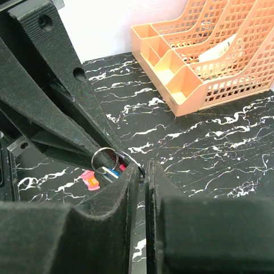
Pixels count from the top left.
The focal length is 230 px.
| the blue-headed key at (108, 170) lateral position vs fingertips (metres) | left 0.023 |
